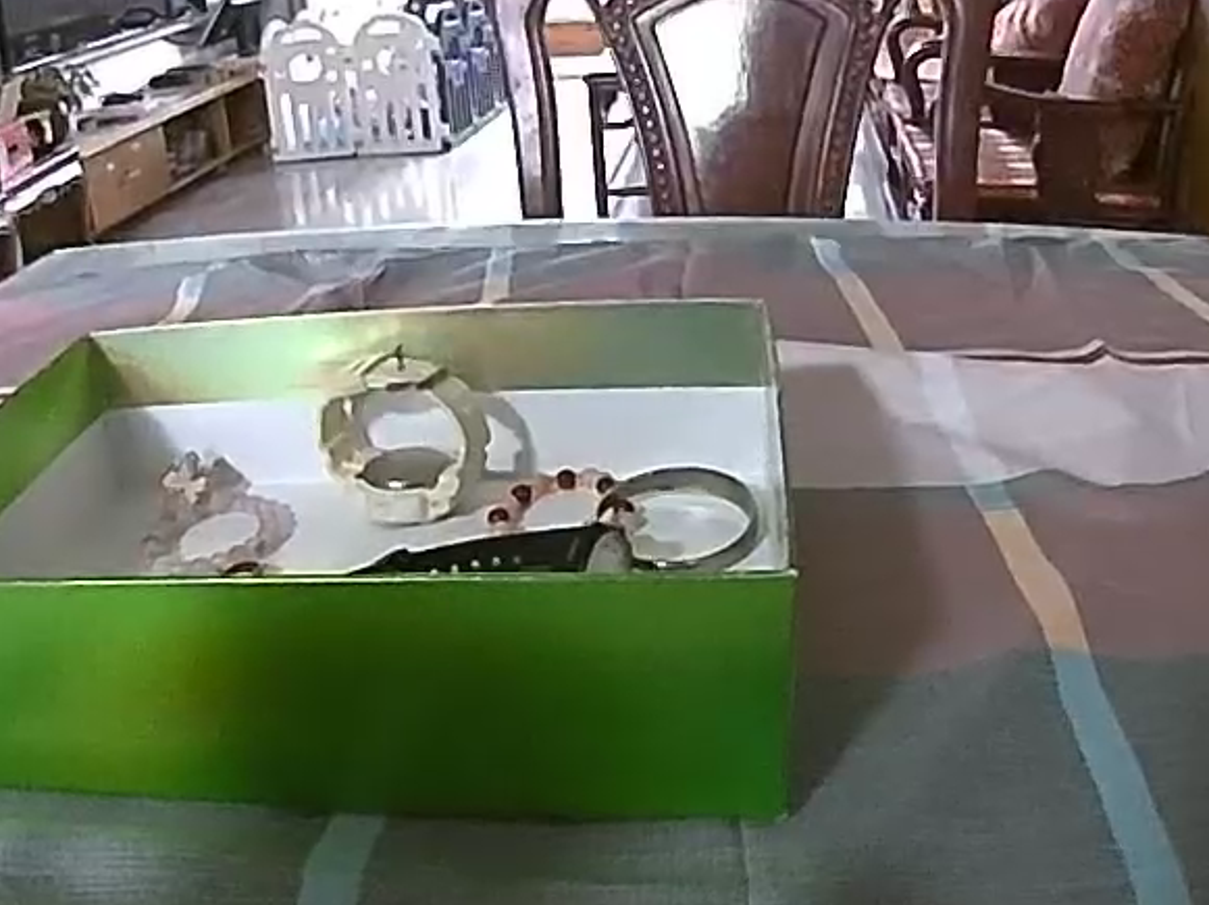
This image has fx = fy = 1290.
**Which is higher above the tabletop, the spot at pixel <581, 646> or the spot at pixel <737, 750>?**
The spot at pixel <581, 646>

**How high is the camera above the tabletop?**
Roughly 22.6 cm

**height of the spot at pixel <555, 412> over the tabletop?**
Roughly 2.8 cm

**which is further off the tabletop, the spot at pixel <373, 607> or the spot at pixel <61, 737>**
The spot at pixel <373, 607>

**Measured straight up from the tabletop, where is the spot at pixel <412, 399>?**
Roughly 3.9 cm

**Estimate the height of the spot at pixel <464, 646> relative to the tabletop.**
Roughly 5.5 cm

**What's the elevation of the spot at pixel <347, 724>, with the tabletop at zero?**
Roughly 3.1 cm

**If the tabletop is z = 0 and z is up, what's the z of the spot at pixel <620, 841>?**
Roughly 0.0 cm

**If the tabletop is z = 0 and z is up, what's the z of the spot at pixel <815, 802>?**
Roughly 0.0 cm

